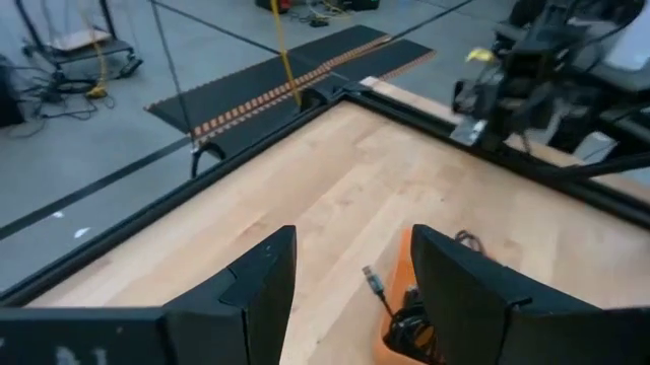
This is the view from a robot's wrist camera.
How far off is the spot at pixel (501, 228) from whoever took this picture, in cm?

It's roughly 56.4 cm from the lens.

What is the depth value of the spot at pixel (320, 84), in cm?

I'd say 257.9 cm.

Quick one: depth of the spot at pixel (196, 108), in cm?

215.4 cm from the camera.

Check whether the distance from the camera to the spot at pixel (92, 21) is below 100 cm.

No.

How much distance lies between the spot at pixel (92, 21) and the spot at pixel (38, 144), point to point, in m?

It comes to 1.333 m.

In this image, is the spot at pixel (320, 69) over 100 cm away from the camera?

Yes.

